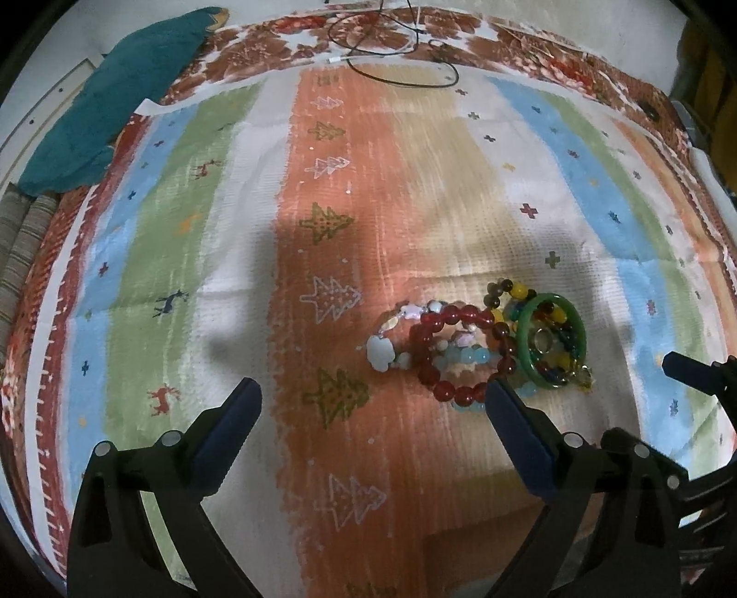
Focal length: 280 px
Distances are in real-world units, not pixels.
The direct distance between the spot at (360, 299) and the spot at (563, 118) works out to 18 in.
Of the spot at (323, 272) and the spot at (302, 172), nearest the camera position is the spot at (323, 272).
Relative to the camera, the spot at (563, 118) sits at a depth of 13 in.
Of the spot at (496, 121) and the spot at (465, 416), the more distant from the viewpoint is the spot at (496, 121).
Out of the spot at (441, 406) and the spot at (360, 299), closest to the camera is the spot at (441, 406).
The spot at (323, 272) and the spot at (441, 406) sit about 5 in from each other.
